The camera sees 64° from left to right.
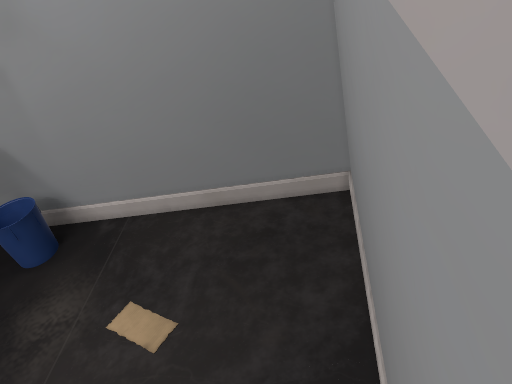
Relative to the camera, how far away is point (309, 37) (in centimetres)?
153.3

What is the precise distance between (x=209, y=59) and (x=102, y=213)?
3.411 feet

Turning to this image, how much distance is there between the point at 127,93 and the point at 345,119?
92.8 centimetres

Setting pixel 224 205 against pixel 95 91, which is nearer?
pixel 95 91

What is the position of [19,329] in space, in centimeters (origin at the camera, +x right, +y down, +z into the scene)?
(-96.6, 56.1, 167.2)

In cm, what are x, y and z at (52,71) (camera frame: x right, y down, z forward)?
(-84.8, -50.2, 170.6)

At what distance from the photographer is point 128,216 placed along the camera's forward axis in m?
2.150

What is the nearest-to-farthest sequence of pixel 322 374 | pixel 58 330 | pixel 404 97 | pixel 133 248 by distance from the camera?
pixel 404 97, pixel 322 374, pixel 58 330, pixel 133 248

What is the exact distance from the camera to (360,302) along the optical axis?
1416 millimetres

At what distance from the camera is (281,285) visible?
5.097ft

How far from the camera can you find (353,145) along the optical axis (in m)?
1.309

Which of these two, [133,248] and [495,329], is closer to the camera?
[495,329]

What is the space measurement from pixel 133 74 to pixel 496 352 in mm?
1711

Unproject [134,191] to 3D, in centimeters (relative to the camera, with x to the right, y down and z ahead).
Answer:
(-61.2, -0.3, 206.1)

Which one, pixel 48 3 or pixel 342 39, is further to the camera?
pixel 48 3

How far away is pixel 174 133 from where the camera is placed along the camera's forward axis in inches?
72.28

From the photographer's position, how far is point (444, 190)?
24.0cm

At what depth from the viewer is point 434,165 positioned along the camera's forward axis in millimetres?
257

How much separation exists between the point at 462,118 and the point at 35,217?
6.748 ft

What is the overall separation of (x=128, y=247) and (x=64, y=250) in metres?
0.361

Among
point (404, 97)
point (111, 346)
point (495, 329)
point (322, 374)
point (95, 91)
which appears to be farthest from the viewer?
point (95, 91)

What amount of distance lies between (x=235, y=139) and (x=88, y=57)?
684 millimetres

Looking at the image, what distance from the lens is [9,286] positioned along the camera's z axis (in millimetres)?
1907
